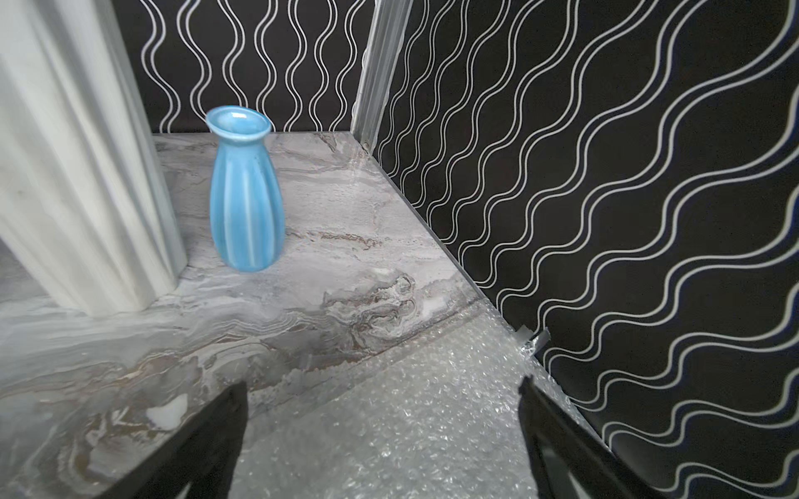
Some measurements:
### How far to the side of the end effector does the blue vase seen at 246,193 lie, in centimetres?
10 cm left.

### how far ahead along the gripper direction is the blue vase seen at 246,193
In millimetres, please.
131 mm.

